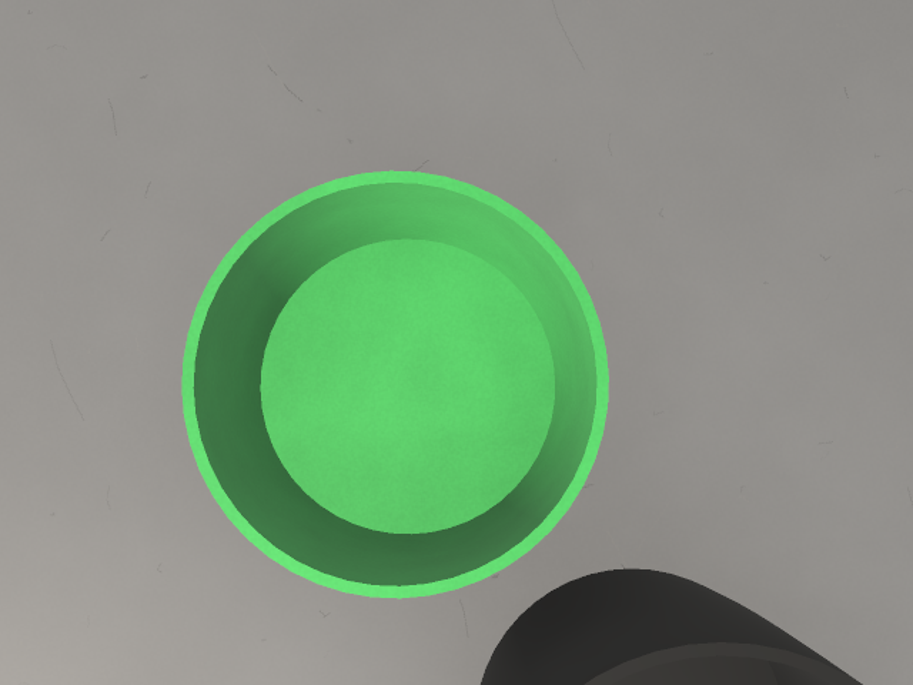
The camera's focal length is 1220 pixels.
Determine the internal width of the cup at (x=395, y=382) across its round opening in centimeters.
7.8
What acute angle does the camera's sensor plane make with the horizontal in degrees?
3
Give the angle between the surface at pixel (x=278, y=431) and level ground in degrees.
0
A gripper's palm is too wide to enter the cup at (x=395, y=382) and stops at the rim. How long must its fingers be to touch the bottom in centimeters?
6.2
